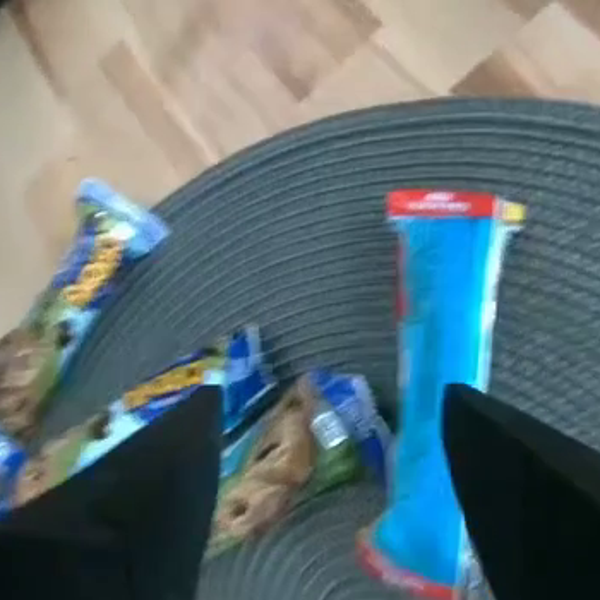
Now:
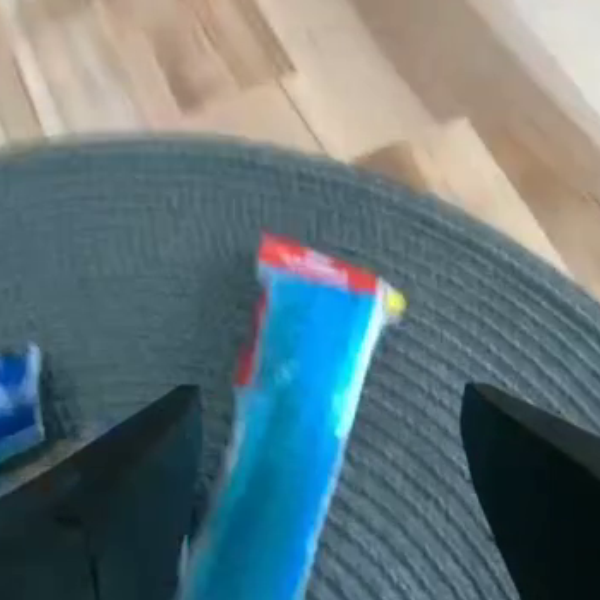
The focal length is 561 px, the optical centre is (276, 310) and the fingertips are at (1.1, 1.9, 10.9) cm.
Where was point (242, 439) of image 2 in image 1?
[408, 361]
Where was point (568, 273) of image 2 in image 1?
out of view
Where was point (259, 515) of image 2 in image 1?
[429, 411]
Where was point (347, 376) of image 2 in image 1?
[479, 291]
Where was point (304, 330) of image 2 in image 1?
[437, 262]
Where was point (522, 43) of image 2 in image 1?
out of view
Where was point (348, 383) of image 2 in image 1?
[481, 296]
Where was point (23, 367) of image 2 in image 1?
[246, 345]
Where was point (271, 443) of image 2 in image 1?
[429, 359]
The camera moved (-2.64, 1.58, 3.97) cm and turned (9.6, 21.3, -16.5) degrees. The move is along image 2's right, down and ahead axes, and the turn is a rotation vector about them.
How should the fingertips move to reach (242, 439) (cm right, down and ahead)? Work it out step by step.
Match in image 1: (408, 361)
Lens distortion: small
Corrected for the turn = (408, 361) rotated by (-9.6, -21.3, 16.5) degrees = (165, 463)
Parallax in x = 165 - 242 = -77 px
Pixels from centre = 165 - 276 = -111 px
Depth = (focal length * move right - pixels from centre * move ahead) / parallax = (561 * (-2.64) - (-111) * 3.97) / (-77) = (-1481.04 - (-440.67)) / (-77) = -1040.37 / (-77) = 13.5 cm
Right of the camera = (x - centre x) * depth / focal length = (242 - 276) * 13.5 / 561 = -0.8 cm
Down from the camera = (y - centre y) * depth / focal length = (439 - 310) * 13.5 / 561 = 3.1 cm
Offset = (right, down, depth) - fingertips = (-0.8, 3.1, 13.5) - (1.1, 1.9, 10.9) = (-1.9, 1.2, 2.6) cm
Between the fingers? no
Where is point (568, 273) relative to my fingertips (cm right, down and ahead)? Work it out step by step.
Match in image 1: out of view, so can't triangulate
Estimated depth: about 17.5 cm
Right of the camera = (x - centre x) * depth / focal length = (568 - 276) * 17.5 / 561 = 9.1 cm
Down from the camera = (y - centre y) * depth / focal length = (273 - 310) * 17.5 / 561 = -1.2 cm
Offset = (right, down, depth) - fingertips = (9.1, -1.2, 17.5) - (1.1, 1.9, 10.9) = (8.0, -3.1, 6.6) cm
Between the fingers? no
